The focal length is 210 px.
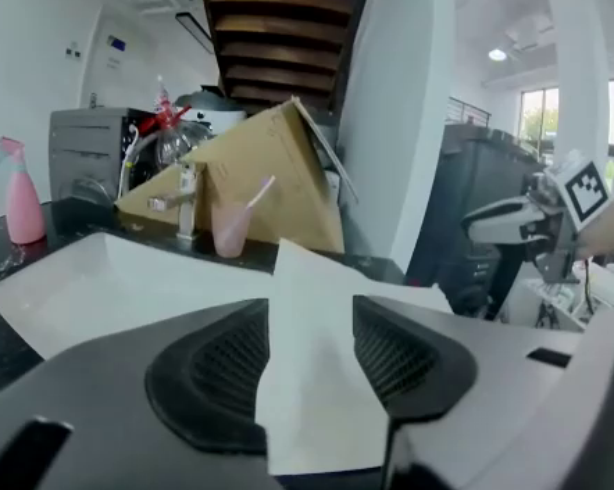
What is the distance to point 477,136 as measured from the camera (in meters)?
0.614

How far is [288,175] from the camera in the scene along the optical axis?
0.409 metres

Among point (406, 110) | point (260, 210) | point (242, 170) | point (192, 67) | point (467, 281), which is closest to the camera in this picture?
point (242, 170)

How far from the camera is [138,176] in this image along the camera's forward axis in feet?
2.016

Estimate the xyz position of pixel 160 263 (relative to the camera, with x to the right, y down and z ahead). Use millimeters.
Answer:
(-293, 47, 380)

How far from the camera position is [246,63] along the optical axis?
158.4 cm

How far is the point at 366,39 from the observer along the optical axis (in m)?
1.235

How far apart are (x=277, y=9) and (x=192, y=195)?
5.983ft

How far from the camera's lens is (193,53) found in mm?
2203

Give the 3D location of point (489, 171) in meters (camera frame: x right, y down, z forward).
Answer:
(0.770, -0.270, 0.668)

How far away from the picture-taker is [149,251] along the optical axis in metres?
0.392

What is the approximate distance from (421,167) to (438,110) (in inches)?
8.33

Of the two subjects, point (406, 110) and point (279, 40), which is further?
point (279, 40)

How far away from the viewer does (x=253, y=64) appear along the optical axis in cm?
160.0

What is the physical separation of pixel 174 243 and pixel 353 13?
187.8cm

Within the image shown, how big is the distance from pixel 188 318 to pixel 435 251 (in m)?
0.973

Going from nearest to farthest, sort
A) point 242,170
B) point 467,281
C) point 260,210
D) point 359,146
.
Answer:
point 242,170 → point 260,210 → point 467,281 → point 359,146

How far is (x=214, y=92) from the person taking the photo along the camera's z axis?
3.600 ft

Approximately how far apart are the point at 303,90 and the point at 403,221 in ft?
6.678

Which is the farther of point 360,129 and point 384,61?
point 360,129

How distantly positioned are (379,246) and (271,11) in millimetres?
1966

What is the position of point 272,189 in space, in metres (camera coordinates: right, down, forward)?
(-0.073, -0.117, 0.430)
